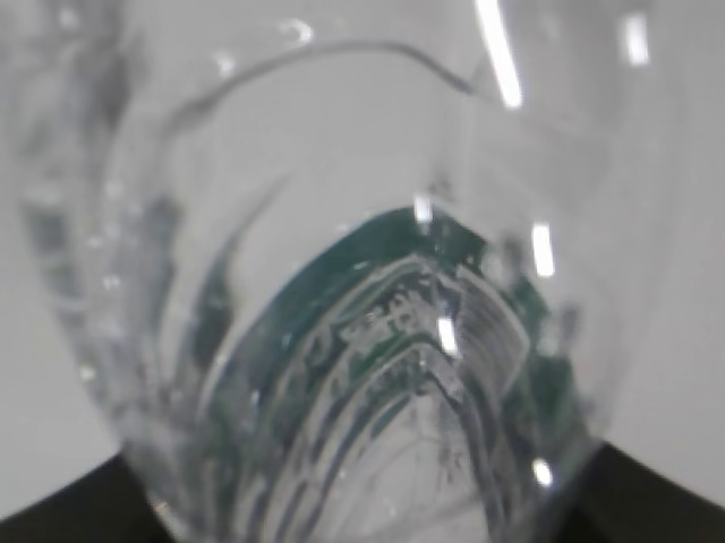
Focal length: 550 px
Question: Give the 3D distance separating point column 676, row 350 and point column 22, row 320.
Answer: 36.9 cm

Question: What's the camera's distance to point column 676, row 350?
Answer: 32.5 cm

Question: Depth of point column 120, row 482 from the viewer?
Answer: 7.2 cm

Question: checking depth order, point column 22, row 320 or point column 620, row 496 nearer the camera?
Answer: point column 620, row 496

Question: depth of point column 42, row 344
Answer: 32.2 cm

